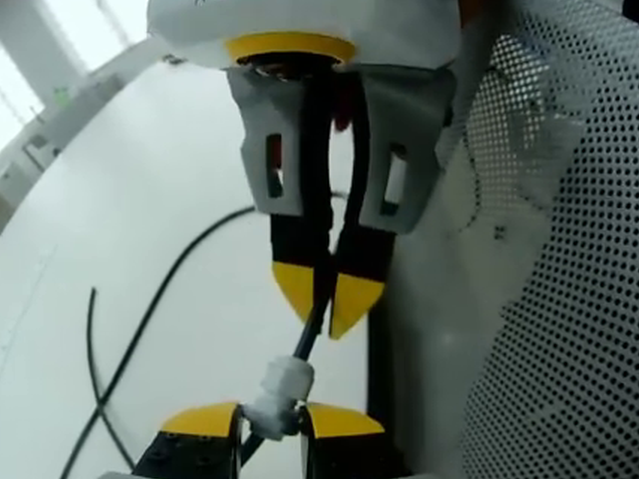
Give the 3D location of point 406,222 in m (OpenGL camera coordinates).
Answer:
(0.032, 0.006, -0.113)

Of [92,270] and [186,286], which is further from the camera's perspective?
[92,270]

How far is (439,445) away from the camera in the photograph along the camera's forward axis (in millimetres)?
172

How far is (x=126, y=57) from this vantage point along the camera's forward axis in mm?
1986

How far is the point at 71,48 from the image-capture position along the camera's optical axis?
1786 millimetres

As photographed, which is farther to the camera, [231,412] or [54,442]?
[54,442]

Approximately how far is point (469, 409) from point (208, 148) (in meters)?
0.51

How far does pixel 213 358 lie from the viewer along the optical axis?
24.9cm

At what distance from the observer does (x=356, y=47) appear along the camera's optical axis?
5.4 cm

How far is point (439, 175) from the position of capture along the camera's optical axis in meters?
0.10

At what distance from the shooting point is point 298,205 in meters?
0.12

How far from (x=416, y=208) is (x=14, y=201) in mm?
3605

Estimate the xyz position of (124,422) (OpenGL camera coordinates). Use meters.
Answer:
(-0.177, -0.172, -0.217)

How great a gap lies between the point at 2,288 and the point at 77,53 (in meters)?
2.66

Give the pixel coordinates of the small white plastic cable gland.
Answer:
(279, 395)

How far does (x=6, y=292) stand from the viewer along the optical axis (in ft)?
1.41

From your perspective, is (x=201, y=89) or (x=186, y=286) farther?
(x=201, y=89)

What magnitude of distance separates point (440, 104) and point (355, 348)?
188 mm
